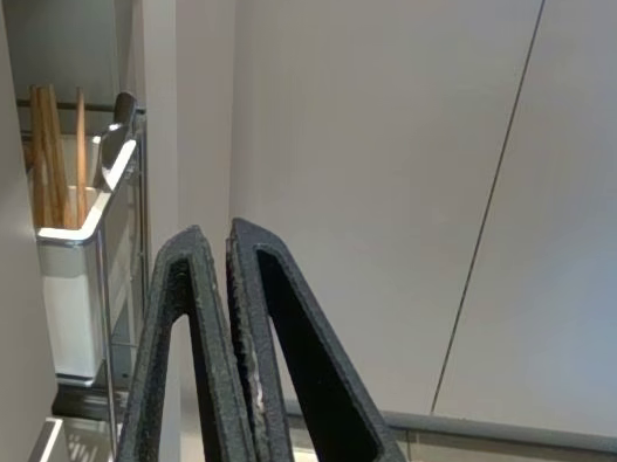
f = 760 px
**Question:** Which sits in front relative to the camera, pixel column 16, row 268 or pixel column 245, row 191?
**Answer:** pixel column 16, row 268

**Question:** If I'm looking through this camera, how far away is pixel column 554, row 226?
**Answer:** approximately 90.6 cm

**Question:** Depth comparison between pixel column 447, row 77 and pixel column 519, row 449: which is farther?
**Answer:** pixel column 519, row 449

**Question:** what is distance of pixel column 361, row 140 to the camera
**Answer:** approximately 86.1 cm

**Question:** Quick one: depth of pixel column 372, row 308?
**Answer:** approximately 99.3 cm

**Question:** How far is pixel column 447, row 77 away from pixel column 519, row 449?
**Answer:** approximately 59.4 cm

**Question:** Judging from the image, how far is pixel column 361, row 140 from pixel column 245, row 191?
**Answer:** approximately 14.7 cm

